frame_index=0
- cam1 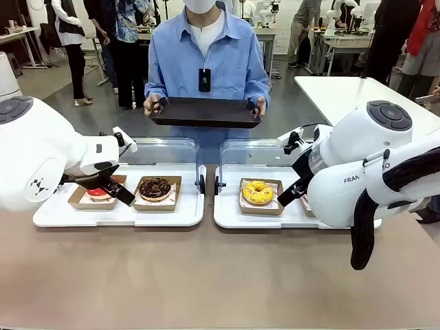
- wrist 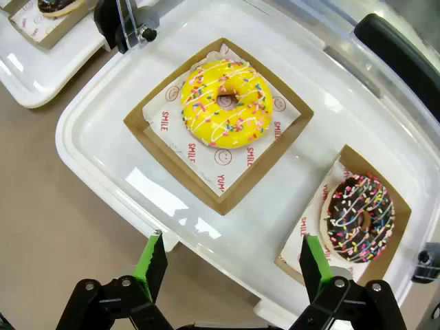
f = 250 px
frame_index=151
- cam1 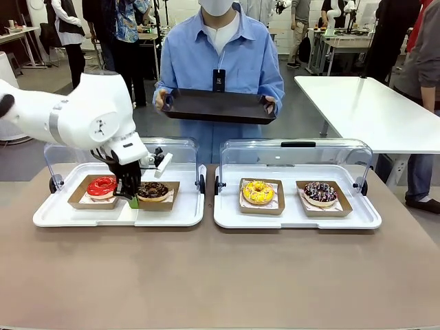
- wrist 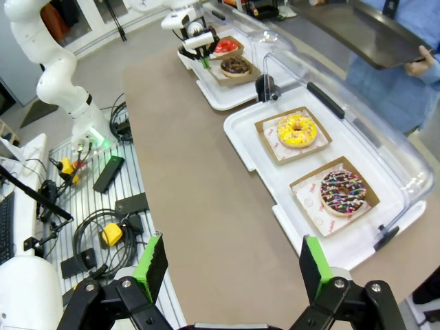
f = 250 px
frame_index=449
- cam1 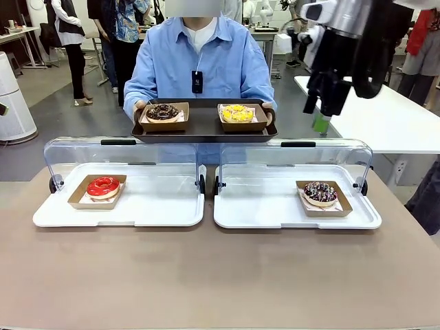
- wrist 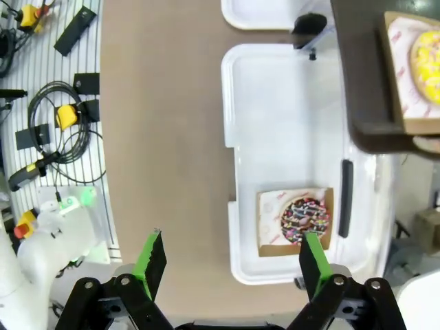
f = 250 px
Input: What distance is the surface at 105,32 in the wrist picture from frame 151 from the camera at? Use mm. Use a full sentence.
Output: Along the camera's viewing axis, the surface at 105,32 in the wrist picture from frame 151 is 3282 mm out.
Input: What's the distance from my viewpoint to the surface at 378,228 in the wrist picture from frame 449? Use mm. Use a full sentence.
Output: Seen from the camera, the surface at 378,228 in the wrist picture from frame 449 lies at a depth of 440 mm.
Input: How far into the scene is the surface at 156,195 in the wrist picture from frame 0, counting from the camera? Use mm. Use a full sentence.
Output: The camera is separated from the surface at 156,195 in the wrist picture from frame 0 by 237 mm.
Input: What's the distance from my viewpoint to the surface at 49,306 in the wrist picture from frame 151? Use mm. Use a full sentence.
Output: The z-distance from the camera to the surface at 49,306 in the wrist picture from frame 151 is 276 mm.
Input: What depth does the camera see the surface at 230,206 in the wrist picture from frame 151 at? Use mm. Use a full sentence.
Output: Seen from the camera, the surface at 230,206 in the wrist picture from frame 151 lies at a depth of 518 mm.
